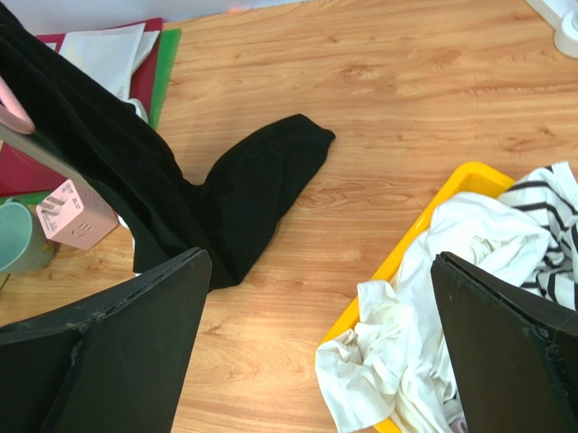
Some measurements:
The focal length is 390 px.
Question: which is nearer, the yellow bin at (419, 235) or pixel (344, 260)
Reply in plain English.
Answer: Of the two, the yellow bin at (419, 235) and pixel (344, 260), the one nearest the camera is the yellow bin at (419, 235).

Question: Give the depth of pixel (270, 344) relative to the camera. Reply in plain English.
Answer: From where the picture was taken, pixel (270, 344) is about 41.8 centimeters away.

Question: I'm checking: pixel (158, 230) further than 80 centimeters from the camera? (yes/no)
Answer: no

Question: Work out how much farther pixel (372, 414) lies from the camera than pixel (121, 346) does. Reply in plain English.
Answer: In this image, pixel (372, 414) is behind pixel (121, 346) by roughly 21.4 centimeters.

